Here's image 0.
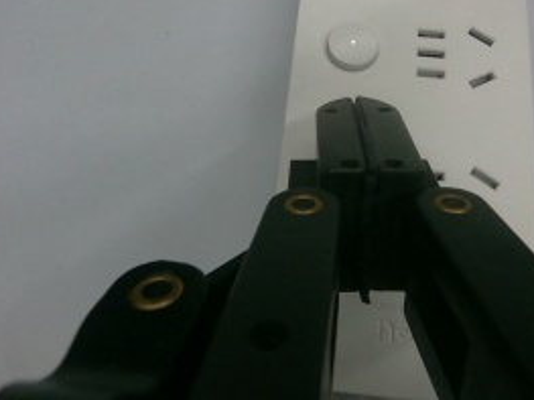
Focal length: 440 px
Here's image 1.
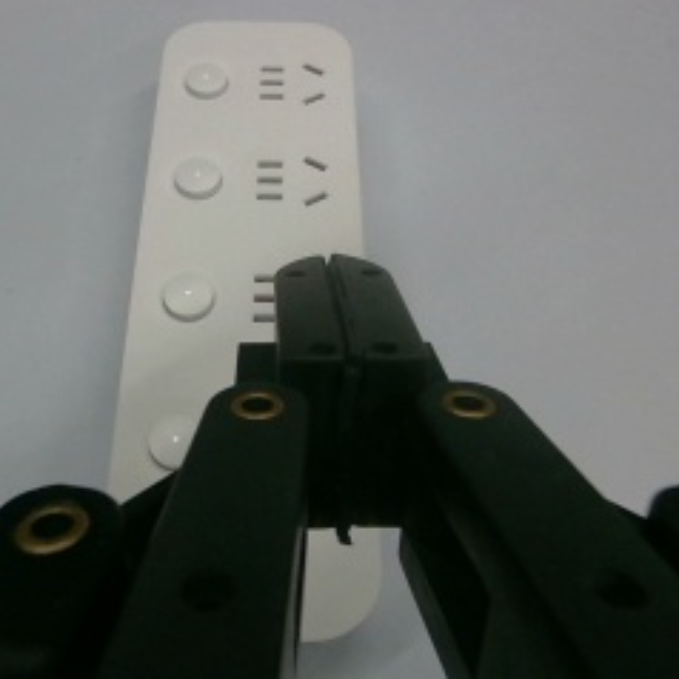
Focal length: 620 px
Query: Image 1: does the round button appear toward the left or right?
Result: left
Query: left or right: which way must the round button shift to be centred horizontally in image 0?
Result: left
